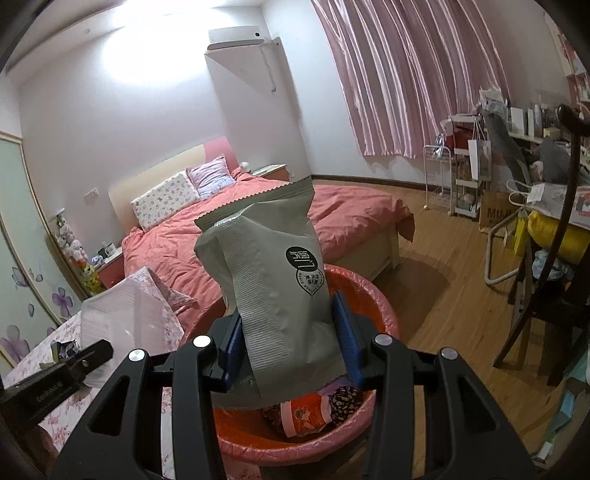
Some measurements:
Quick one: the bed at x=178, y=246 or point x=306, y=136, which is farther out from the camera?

Point x=306, y=136.

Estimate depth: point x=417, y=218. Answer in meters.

1.66 meters.

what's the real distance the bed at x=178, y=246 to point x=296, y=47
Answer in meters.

2.80 meters.

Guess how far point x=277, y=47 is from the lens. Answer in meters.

2.35 meters.

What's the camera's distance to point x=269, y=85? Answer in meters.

2.54 meters.

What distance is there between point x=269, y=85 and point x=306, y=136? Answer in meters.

0.92 meters.

